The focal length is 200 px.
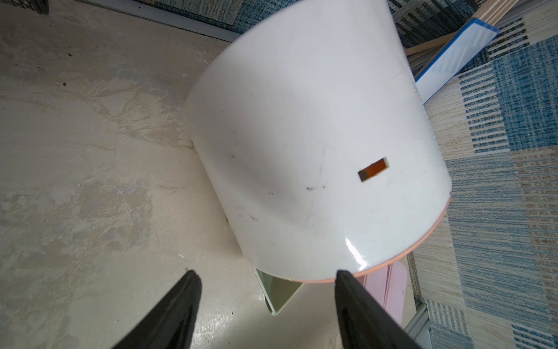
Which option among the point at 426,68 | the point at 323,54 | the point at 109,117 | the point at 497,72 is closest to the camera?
the point at 323,54

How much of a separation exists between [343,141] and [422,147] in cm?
6.8

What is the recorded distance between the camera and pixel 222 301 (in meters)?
0.293

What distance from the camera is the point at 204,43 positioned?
33.4cm

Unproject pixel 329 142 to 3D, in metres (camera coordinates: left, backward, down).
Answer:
(-0.037, -0.122, -0.016)

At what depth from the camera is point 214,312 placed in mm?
285

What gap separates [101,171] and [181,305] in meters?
0.238

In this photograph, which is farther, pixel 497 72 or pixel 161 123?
pixel 497 72

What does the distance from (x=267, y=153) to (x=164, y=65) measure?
262mm

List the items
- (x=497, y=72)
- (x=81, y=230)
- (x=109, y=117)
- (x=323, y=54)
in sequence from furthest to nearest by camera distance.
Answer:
(x=497, y=72)
(x=109, y=117)
(x=81, y=230)
(x=323, y=54)

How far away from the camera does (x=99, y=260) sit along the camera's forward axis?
0.225 m

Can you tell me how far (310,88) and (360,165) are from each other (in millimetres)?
55

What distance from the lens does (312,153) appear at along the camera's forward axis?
0.406 feet

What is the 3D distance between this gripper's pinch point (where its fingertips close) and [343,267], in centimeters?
6.3

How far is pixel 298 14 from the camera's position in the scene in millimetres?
114

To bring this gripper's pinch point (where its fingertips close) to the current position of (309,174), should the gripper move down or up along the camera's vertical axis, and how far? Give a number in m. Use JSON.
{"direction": "up", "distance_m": 0.047}

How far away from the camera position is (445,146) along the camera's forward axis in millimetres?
571

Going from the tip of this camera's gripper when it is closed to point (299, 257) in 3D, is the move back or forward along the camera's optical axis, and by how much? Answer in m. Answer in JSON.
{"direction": "forward", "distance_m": 0.047}

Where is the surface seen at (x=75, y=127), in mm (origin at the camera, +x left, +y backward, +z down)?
(228, -228, -46)

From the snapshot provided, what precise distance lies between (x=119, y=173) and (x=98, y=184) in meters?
0.024

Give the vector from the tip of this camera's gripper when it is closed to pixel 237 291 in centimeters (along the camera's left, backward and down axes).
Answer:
(5.1, -21.2, 12.9)

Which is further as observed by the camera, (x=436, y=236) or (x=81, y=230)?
(x=436, y=236)

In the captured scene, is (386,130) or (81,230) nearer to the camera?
(386,130)

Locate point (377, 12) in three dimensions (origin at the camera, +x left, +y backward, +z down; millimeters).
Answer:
(-75, -135, -102)

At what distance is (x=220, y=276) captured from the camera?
0.296 m

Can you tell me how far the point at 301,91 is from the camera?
0.120 metres

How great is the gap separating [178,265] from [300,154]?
242 millimetres
